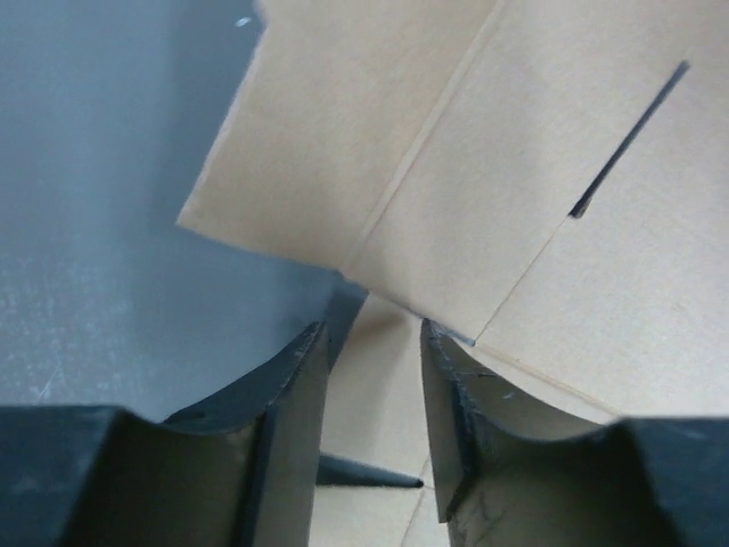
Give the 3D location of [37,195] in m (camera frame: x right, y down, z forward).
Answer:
(-0.102, -0.024, 0.134)

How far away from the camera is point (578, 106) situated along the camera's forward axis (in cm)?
16.7

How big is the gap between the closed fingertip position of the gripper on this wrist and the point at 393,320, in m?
0.015

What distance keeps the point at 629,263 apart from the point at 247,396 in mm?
155

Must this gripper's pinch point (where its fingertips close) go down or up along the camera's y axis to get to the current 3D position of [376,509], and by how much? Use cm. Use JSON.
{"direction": "down", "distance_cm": 6.9}

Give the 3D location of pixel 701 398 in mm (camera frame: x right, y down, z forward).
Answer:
(142, 53, 188)

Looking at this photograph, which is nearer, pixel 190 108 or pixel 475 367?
pixel 475 367

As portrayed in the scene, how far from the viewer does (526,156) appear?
0.161 m

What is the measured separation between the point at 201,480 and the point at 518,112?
0.508 ft

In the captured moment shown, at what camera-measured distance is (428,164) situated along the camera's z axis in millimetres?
156

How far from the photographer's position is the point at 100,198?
0.139 metres

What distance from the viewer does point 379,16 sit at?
0.477ft

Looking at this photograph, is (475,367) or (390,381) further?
(390,381)

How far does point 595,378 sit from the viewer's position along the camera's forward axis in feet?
0.581

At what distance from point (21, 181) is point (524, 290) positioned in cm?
17.0

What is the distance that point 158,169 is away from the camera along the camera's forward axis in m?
0.144

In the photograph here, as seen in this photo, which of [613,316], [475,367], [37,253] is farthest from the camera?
[613,316]

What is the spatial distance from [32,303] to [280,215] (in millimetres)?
80

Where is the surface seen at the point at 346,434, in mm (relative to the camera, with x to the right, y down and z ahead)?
(-9, 58, 161)

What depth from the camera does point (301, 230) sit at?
0.151 m

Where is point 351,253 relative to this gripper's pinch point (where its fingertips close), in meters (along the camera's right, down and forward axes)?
(-0.008, -0.026, 0.007)

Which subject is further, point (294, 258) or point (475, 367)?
point (294, 258)

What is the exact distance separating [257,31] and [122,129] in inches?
2.20

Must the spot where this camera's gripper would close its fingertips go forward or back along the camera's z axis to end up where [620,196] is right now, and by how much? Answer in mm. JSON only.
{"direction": "forward", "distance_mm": 19}

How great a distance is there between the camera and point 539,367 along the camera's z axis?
0.172m

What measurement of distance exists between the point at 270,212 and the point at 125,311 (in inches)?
2.21

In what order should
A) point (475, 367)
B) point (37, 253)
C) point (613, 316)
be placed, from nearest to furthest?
point (475, 367) < point (37, 253) < point (613, 316)
